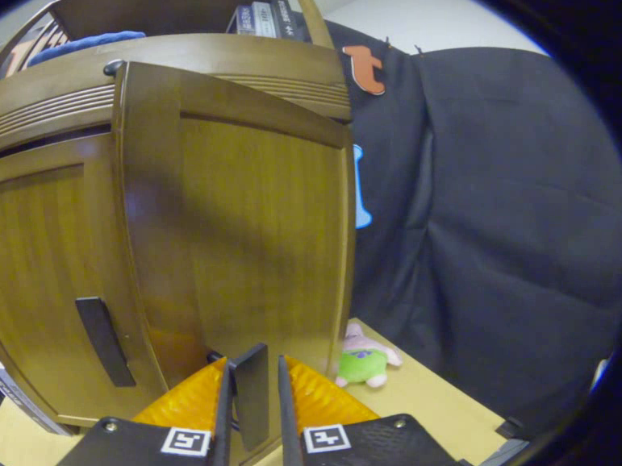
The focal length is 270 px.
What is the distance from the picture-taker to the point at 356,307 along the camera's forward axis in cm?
91.5

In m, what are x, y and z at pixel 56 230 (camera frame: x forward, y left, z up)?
(0.160, 0.244, 0.010)

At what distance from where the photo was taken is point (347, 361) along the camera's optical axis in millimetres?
523

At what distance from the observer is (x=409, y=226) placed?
0.951 m

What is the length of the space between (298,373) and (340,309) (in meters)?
0.247

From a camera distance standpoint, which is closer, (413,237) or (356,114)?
(356,114)

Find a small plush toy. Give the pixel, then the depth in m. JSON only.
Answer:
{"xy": [367, 358], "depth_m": 0.520}

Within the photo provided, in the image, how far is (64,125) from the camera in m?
0.146

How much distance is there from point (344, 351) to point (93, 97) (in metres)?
0.693

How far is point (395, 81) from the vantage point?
84.1 cm

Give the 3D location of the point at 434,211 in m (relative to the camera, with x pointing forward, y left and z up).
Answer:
(0.966, -0.505, 0.105)

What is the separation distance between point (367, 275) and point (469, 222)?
0.453 m

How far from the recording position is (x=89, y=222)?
17.7cm

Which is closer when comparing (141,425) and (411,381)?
(141,425)

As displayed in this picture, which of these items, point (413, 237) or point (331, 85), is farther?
point (413, 237)

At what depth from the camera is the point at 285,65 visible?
249 mm

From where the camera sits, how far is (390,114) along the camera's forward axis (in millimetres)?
831

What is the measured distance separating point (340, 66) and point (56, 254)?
1.395ft
